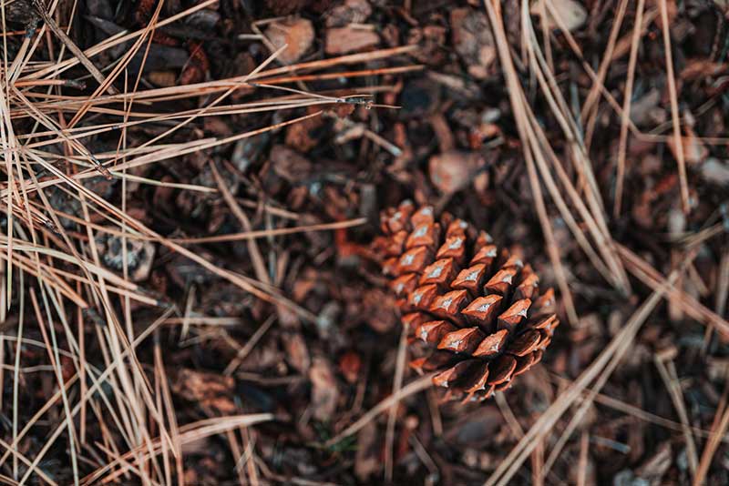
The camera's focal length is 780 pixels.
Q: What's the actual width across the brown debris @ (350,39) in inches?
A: 0.5 inches
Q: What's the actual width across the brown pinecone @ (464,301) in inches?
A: 2.1 inches
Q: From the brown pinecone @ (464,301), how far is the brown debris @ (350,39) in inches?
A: 4.9 inches
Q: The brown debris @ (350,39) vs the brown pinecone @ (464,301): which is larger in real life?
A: The brown pinecone
